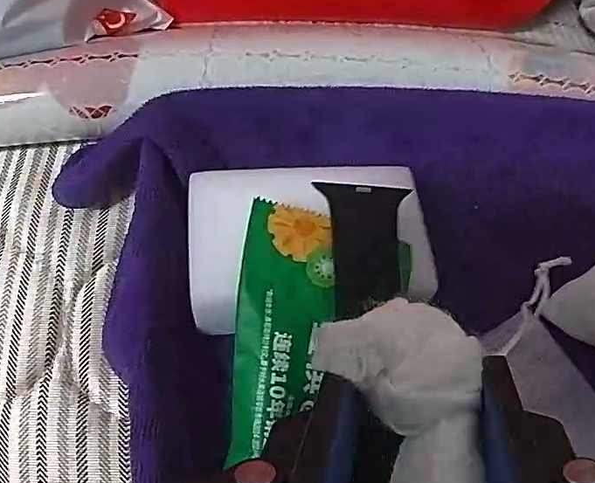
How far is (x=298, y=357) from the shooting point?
0.507ft

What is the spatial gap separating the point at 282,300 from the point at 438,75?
0.12 meters

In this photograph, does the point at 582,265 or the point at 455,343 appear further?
the point at 582,265

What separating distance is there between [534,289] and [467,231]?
0.121ft

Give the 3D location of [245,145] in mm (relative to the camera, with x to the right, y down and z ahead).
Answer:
(-20, -35, 199)

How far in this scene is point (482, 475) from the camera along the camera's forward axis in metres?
0.10

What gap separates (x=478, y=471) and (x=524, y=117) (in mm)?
167

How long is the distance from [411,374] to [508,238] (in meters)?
0.13

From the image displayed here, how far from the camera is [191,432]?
5.85 inches

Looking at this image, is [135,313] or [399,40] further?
[399,40]

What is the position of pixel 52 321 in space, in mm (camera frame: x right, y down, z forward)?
(-95, 30, 189)

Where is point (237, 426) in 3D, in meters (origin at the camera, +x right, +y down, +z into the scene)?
(-0.019, 0.053, 0.151)

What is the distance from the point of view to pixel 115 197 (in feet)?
0.69

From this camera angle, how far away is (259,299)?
0.16 meters

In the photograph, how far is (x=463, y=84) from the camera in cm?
21.4

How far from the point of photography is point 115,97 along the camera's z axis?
20.3 centimetres

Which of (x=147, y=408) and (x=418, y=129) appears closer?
(x=147, y=408)

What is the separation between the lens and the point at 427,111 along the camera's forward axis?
20.9cm

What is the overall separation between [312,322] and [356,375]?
50 mm

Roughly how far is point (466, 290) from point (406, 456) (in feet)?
0.36

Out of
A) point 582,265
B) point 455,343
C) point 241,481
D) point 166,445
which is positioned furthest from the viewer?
point 582,265

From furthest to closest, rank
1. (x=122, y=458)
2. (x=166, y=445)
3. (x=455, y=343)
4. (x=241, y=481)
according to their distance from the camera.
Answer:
(x=122, y=458) > (x=166, y=445) > (x=455, y=343) > (x=241, y=481)

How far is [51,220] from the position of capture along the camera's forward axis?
20.9 cm
